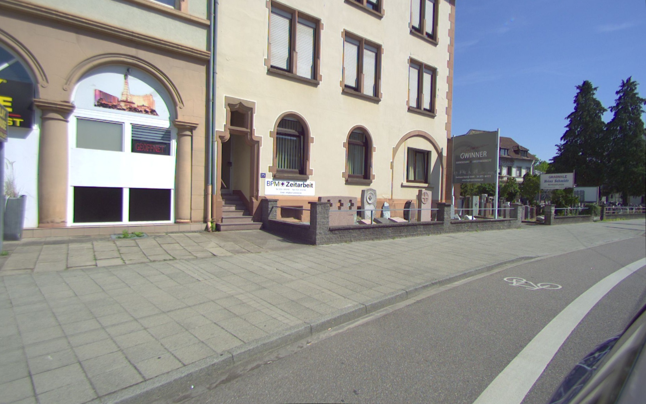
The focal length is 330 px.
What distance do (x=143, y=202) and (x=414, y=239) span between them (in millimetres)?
7674

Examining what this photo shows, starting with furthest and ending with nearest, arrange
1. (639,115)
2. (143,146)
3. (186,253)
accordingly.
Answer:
(639,115) → (143,146) → (186,253)

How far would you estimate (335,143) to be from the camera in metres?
13.2

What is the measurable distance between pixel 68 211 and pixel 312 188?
6.99 metres

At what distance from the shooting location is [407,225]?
1033cm

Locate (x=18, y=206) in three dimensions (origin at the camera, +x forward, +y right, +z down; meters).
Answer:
(7.25, -6.52, 0.18)

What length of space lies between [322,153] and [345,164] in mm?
1773

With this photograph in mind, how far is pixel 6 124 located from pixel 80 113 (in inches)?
53.6

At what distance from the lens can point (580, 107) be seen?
44.4m

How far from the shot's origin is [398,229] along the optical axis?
1011 centimetres

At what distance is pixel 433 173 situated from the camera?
16165 mm

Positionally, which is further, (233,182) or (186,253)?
(233,182)

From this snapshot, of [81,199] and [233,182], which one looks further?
[233,182]

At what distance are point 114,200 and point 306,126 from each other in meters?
6.20

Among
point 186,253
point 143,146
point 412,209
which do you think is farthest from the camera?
point 412,209

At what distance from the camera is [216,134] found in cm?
1161

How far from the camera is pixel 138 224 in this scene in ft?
28.5

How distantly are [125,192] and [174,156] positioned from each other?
58.8 inches

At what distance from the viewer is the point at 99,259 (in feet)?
19.6

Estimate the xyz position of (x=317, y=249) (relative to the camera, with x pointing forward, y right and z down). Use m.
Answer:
(7.69, -0.04, 1.15)

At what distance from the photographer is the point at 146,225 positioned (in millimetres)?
8692

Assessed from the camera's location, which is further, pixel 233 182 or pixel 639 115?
pixel 639 115

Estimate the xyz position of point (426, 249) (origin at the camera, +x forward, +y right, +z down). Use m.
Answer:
(8.52, 2.76, 1.27)
